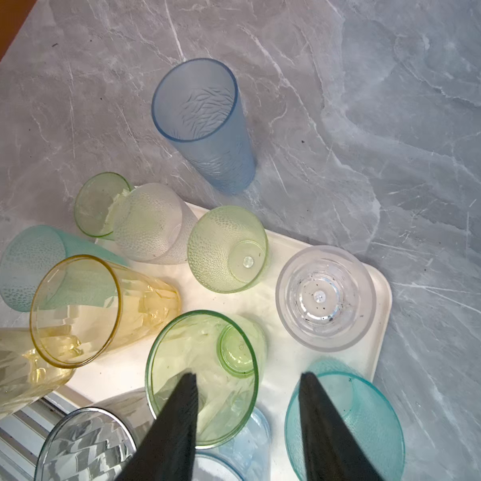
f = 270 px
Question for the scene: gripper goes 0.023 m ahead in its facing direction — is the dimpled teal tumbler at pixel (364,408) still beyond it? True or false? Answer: True.
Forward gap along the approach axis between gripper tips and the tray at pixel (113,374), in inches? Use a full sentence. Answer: Only counting the approach direction, the tray at pixel (113,374) is forward of the fingertip plane by 6.7 in.
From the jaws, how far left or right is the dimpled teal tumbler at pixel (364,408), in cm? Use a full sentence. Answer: The horizontal offset in the image from the tool tip to the dimpled teal tumbler at pixel (364,408) is 8.0 cm to the right.
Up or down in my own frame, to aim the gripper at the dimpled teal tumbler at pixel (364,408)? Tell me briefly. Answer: The gripper should go down.
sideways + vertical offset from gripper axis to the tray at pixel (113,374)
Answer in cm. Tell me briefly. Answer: Shift 17.3 cm to the left and 21.7 cm down.
